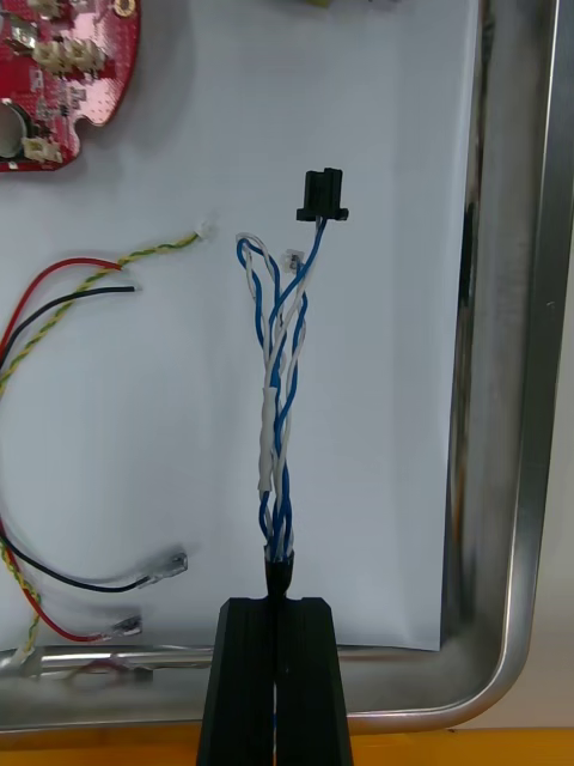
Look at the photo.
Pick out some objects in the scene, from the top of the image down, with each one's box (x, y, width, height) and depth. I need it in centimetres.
- red circuit board: [0, 0, 140, 172], 14.9 cm
- white paper sheet: [0, 0, 477, 649], 18.7 cm
- metal tray: [0, 0, 574, 732], 14.9 cm

